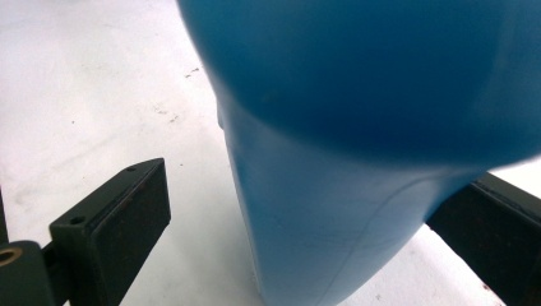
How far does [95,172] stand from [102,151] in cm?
1.8

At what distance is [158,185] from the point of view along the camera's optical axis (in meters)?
0.083

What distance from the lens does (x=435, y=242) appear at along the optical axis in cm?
17.0

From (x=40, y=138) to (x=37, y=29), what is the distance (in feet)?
0.513

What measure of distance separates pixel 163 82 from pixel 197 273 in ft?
0.548

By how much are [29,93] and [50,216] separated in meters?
0.129

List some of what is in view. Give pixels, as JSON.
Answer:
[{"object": "blue bottle", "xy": [357, 160]}]

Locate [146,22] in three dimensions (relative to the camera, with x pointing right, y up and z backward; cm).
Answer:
(-13.4, 14.1, -29.9)

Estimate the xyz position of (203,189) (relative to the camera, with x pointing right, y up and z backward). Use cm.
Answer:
(-4.5, -2.5, -18.9)

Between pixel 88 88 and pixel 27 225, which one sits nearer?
pixel 27 225

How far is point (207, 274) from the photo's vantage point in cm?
15.9

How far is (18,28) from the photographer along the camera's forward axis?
0.952ft

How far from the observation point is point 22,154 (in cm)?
20.3

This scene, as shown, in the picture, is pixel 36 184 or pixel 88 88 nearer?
pixel 36 184

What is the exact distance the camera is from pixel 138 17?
0.996ft

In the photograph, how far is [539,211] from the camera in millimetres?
64

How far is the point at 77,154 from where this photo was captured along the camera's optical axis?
203 mm

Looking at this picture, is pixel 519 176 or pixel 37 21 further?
pixel 37 21
